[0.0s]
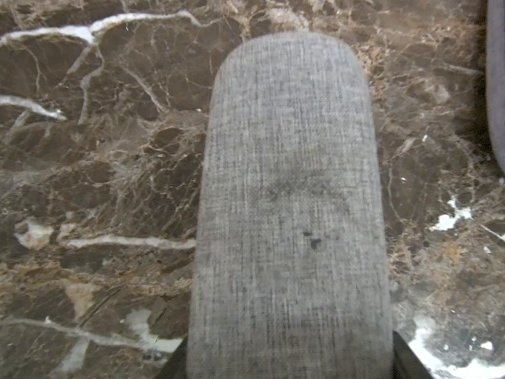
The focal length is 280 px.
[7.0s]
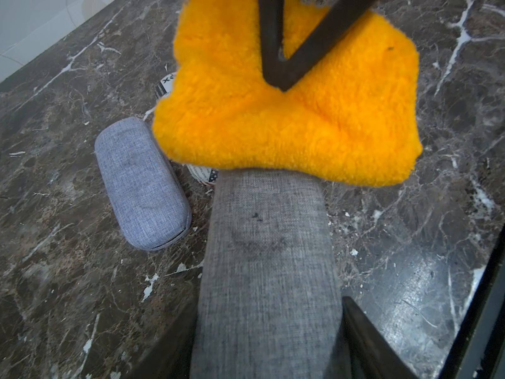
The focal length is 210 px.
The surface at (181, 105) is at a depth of 4.0 inches.
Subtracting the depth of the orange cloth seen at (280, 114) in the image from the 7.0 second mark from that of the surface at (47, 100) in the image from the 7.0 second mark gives 10.6 inches.
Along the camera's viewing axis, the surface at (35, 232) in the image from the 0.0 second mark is 5.7 inches out.
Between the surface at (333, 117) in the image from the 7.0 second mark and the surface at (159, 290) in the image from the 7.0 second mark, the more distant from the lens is the surface at (159, 290) in the image from the 7.0 second mark.
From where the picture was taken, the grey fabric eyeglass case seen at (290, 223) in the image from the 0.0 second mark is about 3.1 inches away.
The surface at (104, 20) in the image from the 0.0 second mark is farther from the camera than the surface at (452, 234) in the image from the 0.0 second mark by 1.5 inches.
